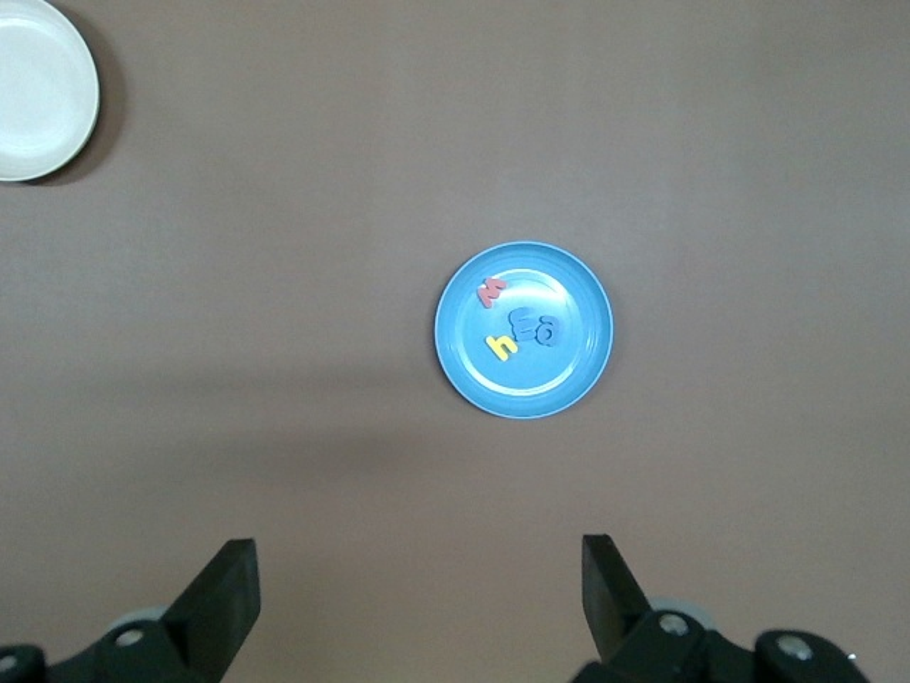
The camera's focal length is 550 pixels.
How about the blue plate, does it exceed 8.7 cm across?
Yes
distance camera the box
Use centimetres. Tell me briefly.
I can't spot any box.
